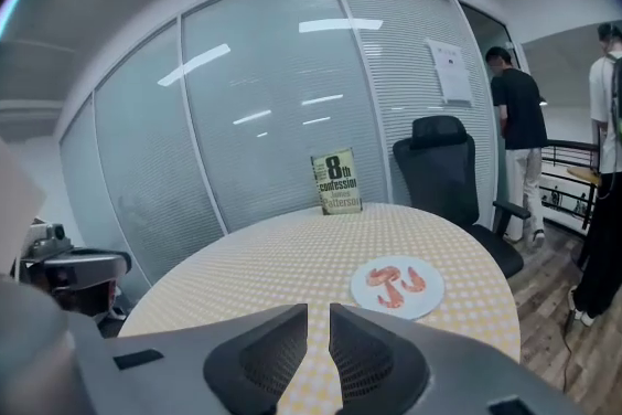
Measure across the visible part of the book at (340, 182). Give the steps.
Actual size ≈ 16.2 cm
Edges: (318, 187), (357, 179)
Size in pixels = √((357 − 318)² + (187 − 179)²) = 40 px
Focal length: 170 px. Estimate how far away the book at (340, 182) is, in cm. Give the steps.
Distance from the camera = focal length × actual size / size in pixels = 170 × 16.2 / 40 = 68.8 cm
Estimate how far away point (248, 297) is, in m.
0.322
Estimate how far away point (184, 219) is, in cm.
97.6
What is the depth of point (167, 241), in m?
1.017
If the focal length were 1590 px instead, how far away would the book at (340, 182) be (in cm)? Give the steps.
Distance from the camera = focal length × actual size / size in pixels = 1590 × 16.2 / 40 = 644.0 cm
